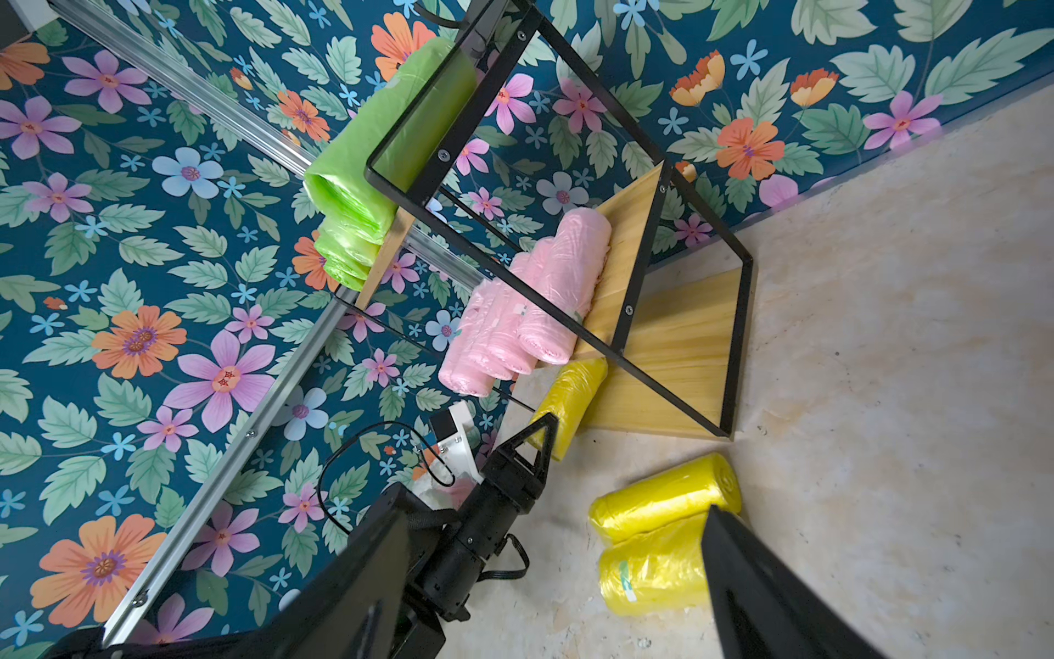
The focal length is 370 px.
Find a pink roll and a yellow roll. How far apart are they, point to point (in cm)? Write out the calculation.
Pink roll: at (576, 255), depth ≈ 32.7 cm
Yellow roll: at (678, 492), depth ≈ 32.3 cm
Difference in the image plane ≈ 21.4 cm
Depth difference = 32.7 − 32.3 = 0.4 cm
Total distance = √(difference in the image plane² + depth difference²) = √(21.4² + 0.4²) = 21.4 cm
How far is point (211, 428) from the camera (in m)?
0.58
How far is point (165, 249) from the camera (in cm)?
58.6
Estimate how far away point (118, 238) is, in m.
0.56
